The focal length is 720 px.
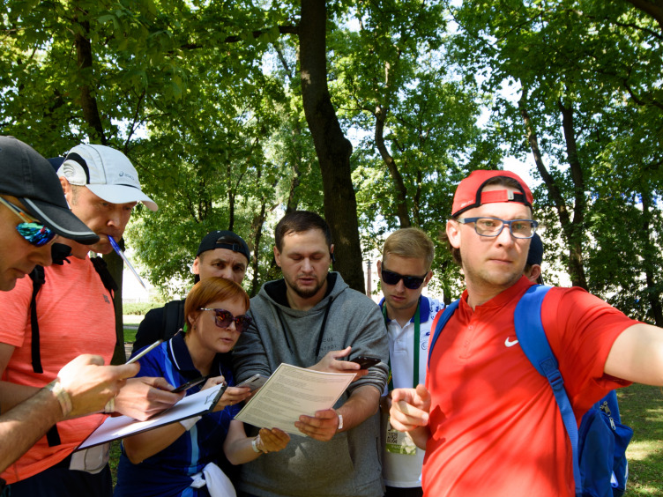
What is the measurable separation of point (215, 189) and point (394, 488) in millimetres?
23921

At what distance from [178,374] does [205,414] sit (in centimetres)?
22

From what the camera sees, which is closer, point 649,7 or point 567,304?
point 567,304

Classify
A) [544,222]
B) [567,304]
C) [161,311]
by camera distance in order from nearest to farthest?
1. [567,304]
2. [161,311]
3. [544,222]

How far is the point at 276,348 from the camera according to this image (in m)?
3.25

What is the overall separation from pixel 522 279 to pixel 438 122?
21536 mm

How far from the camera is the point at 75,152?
2856 mm

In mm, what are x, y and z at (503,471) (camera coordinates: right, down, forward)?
(502, 647, 2025)

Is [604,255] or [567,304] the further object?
[604,255]

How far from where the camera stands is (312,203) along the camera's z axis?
94.4ft

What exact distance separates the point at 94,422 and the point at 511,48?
46.9 ft

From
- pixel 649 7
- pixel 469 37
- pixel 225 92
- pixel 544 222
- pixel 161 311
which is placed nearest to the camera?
pixel 161 311

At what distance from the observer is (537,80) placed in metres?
15.7

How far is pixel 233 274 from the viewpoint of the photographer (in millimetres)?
3439

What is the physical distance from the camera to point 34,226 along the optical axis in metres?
1.78

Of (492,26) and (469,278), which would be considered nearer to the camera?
(469,278)

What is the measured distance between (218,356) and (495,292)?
1.45 meters

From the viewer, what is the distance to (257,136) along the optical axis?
63.7ft

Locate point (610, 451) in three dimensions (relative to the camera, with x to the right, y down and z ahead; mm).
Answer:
(938, 682, 2325)

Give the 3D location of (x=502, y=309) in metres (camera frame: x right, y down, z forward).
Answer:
(0.54, 0.19, 2.22)

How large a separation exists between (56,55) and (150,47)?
587cm

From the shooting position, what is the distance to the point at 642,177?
57.9 ft

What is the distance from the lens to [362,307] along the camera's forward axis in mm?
3285
